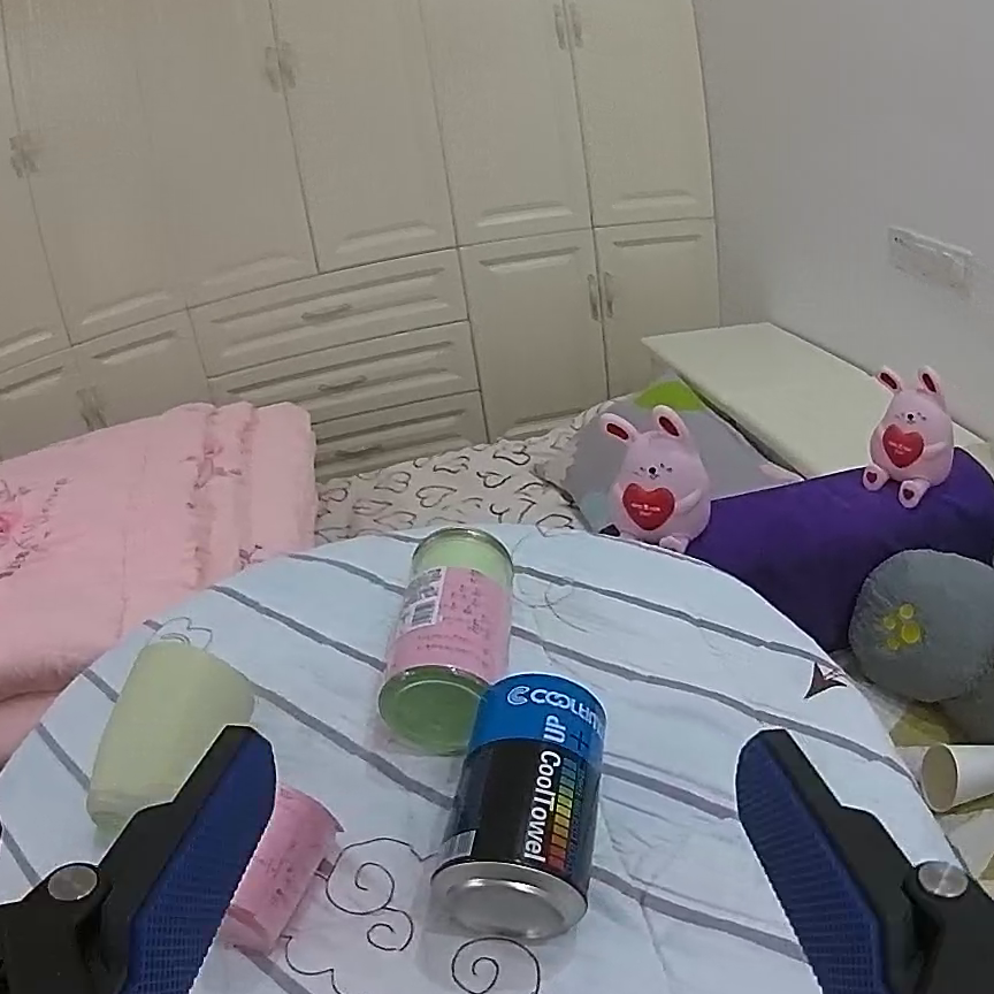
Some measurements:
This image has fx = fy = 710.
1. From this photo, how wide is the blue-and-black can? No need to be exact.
6 cm
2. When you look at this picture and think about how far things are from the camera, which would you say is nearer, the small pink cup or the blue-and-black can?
the blue-and-black can
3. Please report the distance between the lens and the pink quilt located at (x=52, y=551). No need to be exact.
102 cm
